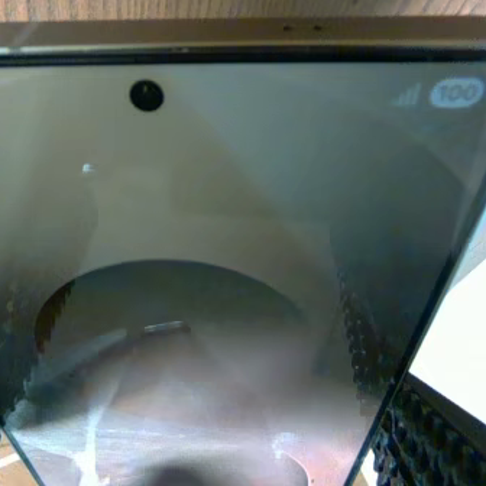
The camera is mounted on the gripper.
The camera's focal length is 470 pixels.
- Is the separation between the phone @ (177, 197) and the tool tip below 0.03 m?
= No
